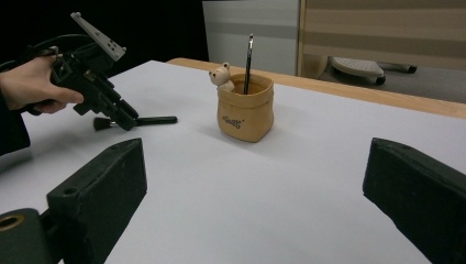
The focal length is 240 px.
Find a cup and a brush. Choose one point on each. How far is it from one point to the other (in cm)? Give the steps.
Cup: pixel (245, 110), depth ≈ 31.2 cm
Brush: pixel (148, 120), depth ≈ 41.0 cm
Offset in the image plane ≈ 16.1 cm
Depth offset = 41.0 - 31.2 = 9.8 cm
Distance = sqrt(offset in the image plane^2 + depth offset^2) = sqrt(16.1^2 + 9.8^2) = 18.8 cm
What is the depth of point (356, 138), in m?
0.330
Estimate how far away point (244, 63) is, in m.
1.725
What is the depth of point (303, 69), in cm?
159.5
